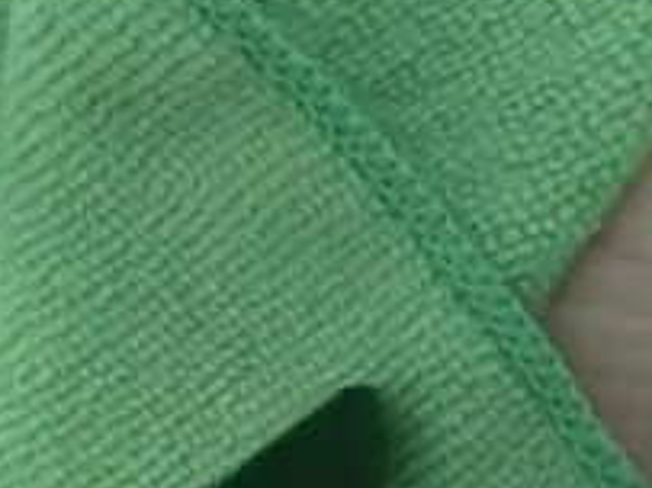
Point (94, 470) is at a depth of 108 mm.
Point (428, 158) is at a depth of 104 mm.
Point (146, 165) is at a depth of 105 mm.
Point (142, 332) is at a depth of 107 mm.
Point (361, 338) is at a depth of 104 mm.
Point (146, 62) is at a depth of 102 mm.
